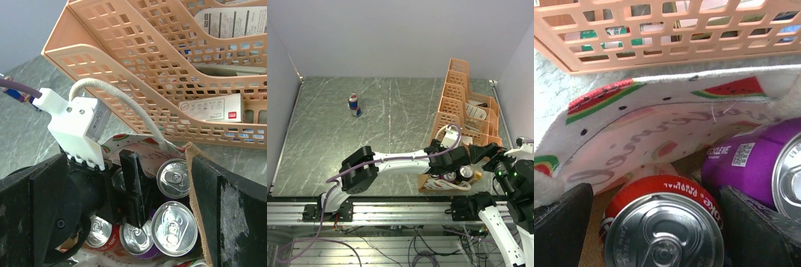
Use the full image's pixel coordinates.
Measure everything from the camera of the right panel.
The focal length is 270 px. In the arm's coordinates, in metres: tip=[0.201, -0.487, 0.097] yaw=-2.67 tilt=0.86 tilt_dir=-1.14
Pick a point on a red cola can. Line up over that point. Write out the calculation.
Red cola can: at (664, 248)
Spot straight below the gripper: (660, 192)
Error right in the picture ~ 0.000 m
Error up in the picture ~ -0.020 m
Picture right, in the arm's axes = (cos(yaw), sin(yaw)) = (cos(-2.67), sin(-2.67)) = (-0.891, -0.454)
Picture up, in the arm's axes = (-sin(yaw), cos(yaw)) = (0.454, -0.891)
Move = error right * picture right + error up * picture up = 0.000 * (-0.891, -0.454) + (-0.020) * (0.454, -0.891) = (-0.009, 0.018) m
Target = tip + move = (0.201, -0.487) + (-0.009, 0.018) = (0.192, -0.469) m
Length of the move = sqrt((-0.009)**2 + 0.018**2) = 0.02012 m
Lined up before moving (within 0.02 m)? 0.02012 >= 0.02, so no
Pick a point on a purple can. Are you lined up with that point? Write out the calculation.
Purple can: at (795, 172)
Spot straight below the gripper: (660, 192)
Error right in the picture ~ 0.058 m
Error up in the picture ~ 0.013 m
Picture right, in the arm's axes = (cos(yaw), sin(yaw)) = (cos(-2.67), sin(-2.67)) = (-0.891, -0.454)
Picture up, in the arm's axes = (-sin(yaw), cos(yaw)) = (0.454, -0.891)
Move = error right * picture right + error up * picture up = 0.058 * (-0.891, -0.454) + 0.013 * (0.454, -0.891) = (-0.046, -0.038) m
Target = tip + move = (0.201, -0.487) + (-0.046, -0.038) = (0.155, -0.525) m
Length of the move = sqrt((-0.046)**2 + (-0.038)**2) = 0.060 m
Lined up (within 0.02 m)? 0.060 >= 0.02, so no
